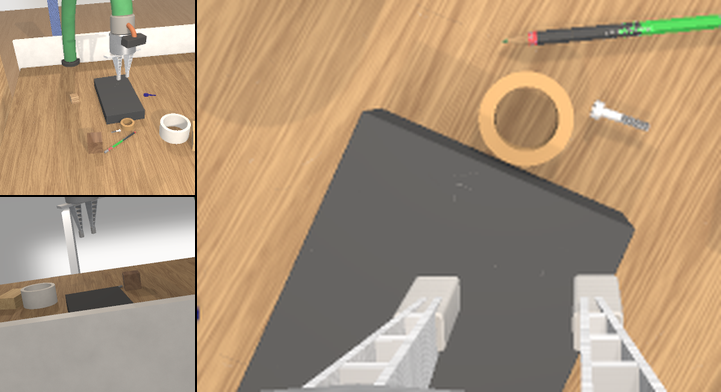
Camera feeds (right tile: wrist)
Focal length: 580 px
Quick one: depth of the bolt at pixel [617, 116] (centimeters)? Roughly 28.9 cm.
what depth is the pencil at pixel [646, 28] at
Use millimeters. Roughly 279 mm.
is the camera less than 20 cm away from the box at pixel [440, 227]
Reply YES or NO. NO.
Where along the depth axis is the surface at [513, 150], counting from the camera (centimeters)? Roughly 28.7 cm.
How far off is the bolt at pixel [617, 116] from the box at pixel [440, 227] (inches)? Roughly 4.1 in.
